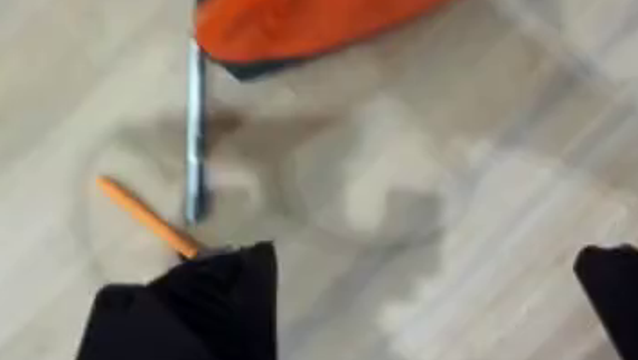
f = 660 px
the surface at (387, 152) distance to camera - 509 millimetres.
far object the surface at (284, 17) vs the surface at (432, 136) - The surface at (432, 136).
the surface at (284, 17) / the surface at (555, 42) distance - 231 millimetres.
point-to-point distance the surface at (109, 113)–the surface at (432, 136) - 245 millimetres.
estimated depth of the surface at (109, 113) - 483 millimetres.
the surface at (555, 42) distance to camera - 528 millimetres.
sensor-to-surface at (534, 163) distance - 524 millimetres.
